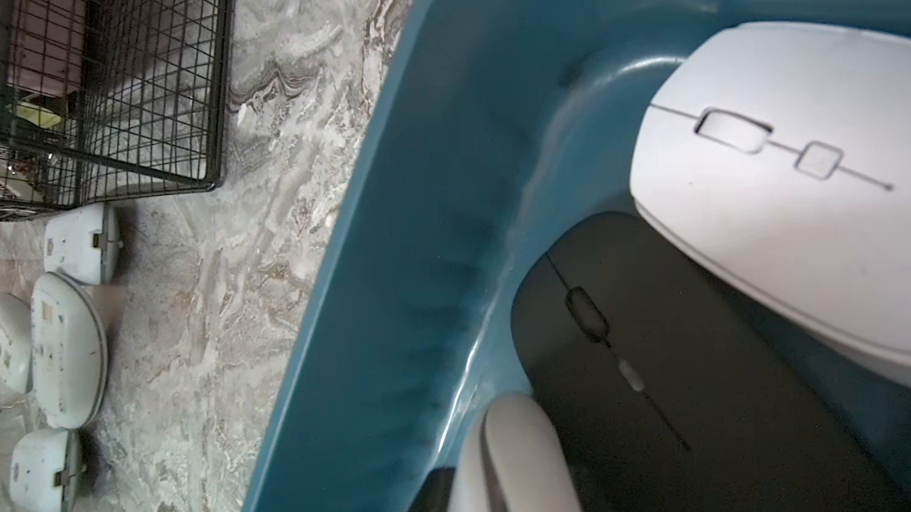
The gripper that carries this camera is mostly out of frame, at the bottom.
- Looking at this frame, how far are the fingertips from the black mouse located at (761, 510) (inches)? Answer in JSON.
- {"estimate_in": 2.1}
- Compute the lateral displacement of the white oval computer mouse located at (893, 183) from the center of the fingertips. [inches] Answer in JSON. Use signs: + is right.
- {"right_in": 3.0}
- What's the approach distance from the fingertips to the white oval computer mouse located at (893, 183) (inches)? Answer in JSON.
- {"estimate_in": 0.7}
